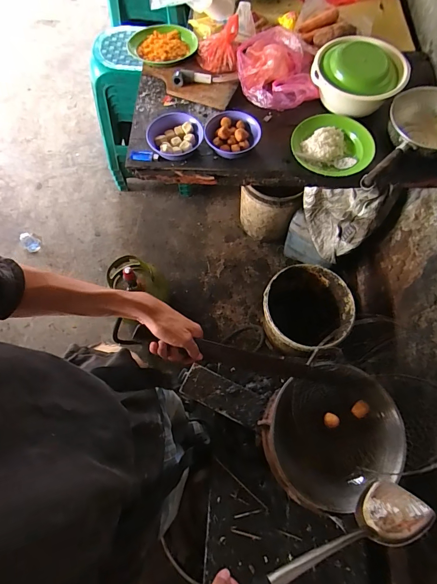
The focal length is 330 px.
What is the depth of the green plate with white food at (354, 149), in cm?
90.4
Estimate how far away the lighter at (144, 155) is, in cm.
91.0
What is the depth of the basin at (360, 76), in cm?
91.0
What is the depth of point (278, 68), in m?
0.938
